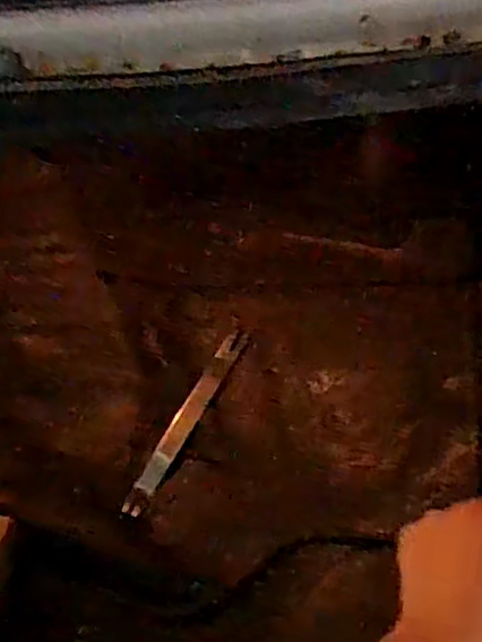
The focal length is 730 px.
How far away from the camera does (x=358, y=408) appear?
0.792 metres

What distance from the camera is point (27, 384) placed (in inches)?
30.54

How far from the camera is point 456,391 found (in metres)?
0.767

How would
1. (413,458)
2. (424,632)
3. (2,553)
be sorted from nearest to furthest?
(424,632) < (2,553) < (413,458)

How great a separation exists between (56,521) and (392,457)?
34.9 centimetres

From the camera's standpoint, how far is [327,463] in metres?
0.782

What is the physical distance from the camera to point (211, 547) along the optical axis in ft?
2.478

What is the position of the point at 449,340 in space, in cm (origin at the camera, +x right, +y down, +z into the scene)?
(22.4, 2.1, 77.8)

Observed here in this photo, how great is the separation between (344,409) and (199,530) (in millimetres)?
199

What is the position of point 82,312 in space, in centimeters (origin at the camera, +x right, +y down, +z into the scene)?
(-17.3, -0.9, 79.2)

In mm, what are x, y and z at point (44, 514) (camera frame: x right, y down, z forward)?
(-191, 189, 718)

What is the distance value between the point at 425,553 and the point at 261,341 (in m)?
0.423

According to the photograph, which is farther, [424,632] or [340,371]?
[340,371]

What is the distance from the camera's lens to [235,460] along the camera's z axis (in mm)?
783

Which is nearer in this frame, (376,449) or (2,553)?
(2,553)

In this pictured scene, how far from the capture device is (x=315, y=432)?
31.12 inches

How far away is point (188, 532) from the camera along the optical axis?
75.8 cm

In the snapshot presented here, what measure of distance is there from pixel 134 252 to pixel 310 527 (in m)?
0.350

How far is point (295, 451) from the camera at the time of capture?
78.9 centimetres

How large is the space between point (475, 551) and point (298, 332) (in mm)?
446

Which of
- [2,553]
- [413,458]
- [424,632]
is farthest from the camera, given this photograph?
[413,458]

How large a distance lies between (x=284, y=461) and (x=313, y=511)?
0.060 metres
